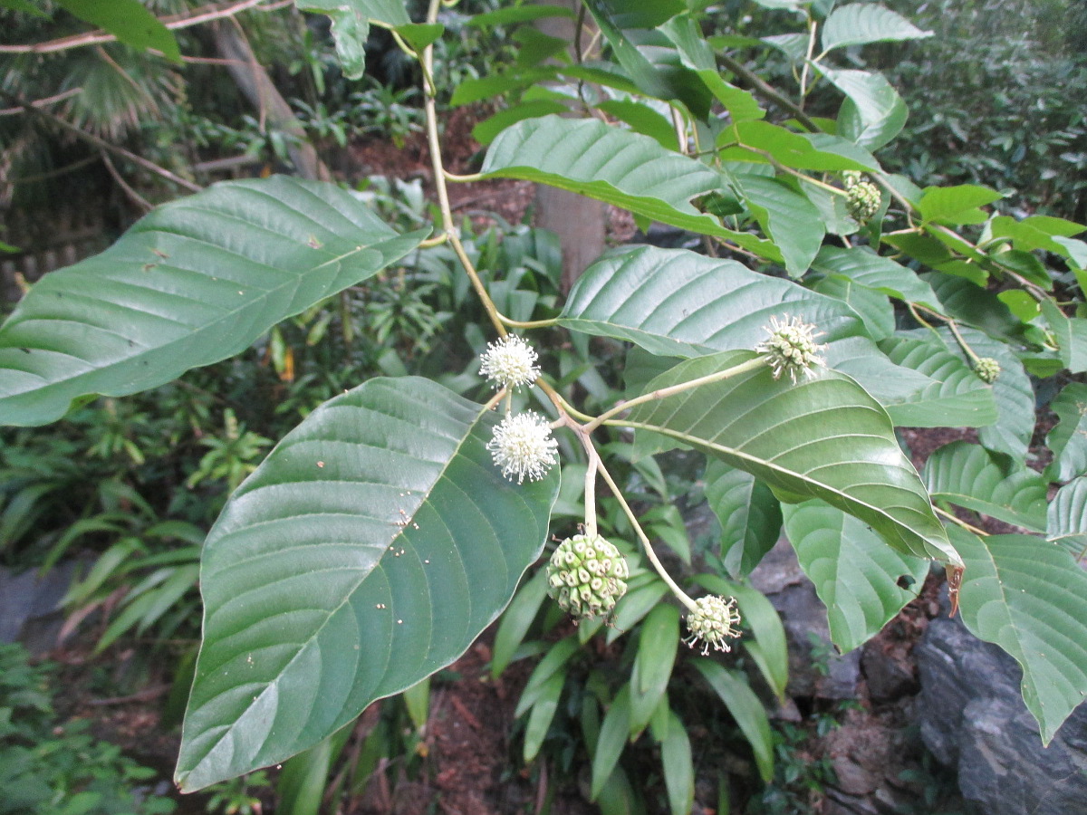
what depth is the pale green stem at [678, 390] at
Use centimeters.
22.4 cm
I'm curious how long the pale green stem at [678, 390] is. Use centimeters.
6.4 cm
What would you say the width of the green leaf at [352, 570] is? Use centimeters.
8.6 cm
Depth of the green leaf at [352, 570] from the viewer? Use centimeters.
21.0 cm
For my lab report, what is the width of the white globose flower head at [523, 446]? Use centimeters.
2.4 cm
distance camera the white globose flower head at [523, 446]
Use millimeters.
244 mm
